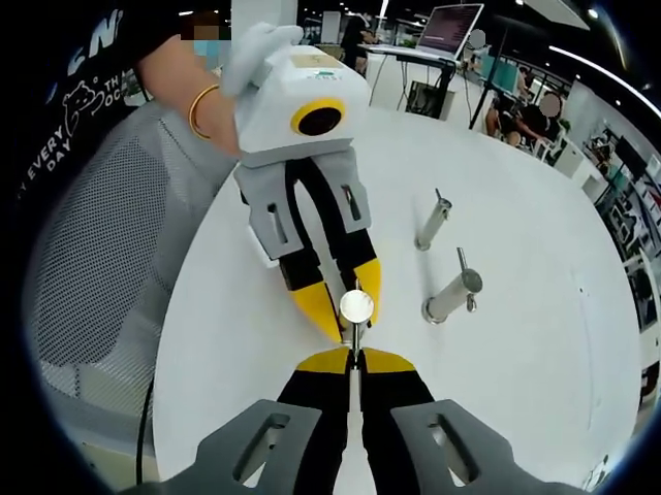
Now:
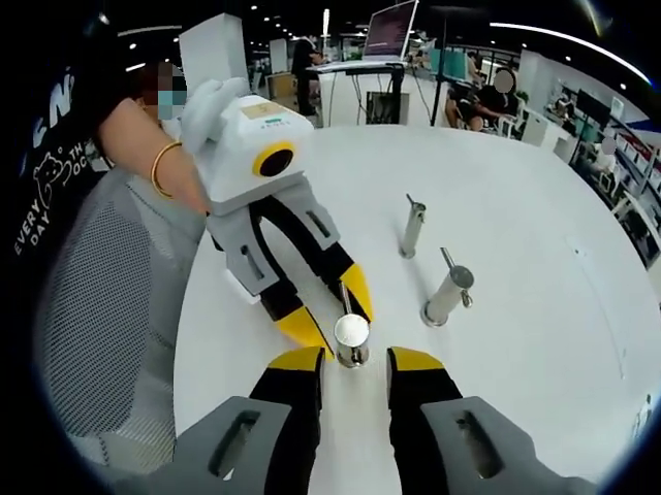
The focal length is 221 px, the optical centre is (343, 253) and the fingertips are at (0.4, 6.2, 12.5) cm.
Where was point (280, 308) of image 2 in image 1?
[297, 279]
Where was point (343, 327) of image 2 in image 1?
[348, 301]
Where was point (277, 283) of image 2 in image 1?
[300, 251]
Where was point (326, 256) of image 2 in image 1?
[349, 241]
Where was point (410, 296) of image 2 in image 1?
[416, 288]
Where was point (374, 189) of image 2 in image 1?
[404, 176]
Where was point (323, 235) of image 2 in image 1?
[352, 216]
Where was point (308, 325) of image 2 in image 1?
[324, 303]
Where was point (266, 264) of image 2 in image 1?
[293, 229]
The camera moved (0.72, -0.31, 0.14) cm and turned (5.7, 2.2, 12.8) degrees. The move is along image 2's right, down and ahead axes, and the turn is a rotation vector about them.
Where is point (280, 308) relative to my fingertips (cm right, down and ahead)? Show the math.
Match in image 1: (297, 279)
Lens distortion: too large to triangulate
Depth ≈ 13.5 cm
Right of the camera ≈ -4.1 cm
Down from the camera ≈ 3.6 cm
Offset = (right, down, depth) - fingertips = (-4.1, 3.6, 13.5) - (0.4, 6.2, 12.5) = (-4.5, -2.6, 1.0) cm
If I closed now, would that point be between the fingertips? no
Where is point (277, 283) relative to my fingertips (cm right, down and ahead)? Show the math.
Match in image 1: (300, 251)
Lens distortion: too large to triangulate
Depth ≈ 13.9 cm
Right of the camera ≈ -4.4 cm
Down from the camera ≈ 2.0 cm
Offset = (right, down, depth) - fingertips = (-4.4, 2.0, 13.9) - (0.4, 6.2, 12.5) = (-4.8, -4.2, 1.4) cm
If I closed now, would that point be between the fingertips? no
